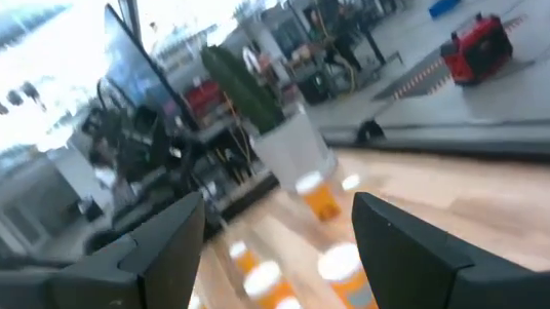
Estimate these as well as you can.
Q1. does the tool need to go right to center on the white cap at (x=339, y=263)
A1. yes

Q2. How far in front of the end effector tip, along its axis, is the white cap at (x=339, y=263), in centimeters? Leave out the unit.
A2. 15.8

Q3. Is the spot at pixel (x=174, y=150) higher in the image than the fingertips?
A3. yes

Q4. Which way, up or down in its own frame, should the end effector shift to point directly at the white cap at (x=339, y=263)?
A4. down

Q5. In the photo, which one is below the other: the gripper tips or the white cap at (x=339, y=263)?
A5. the white cap at (x=339, y=263)

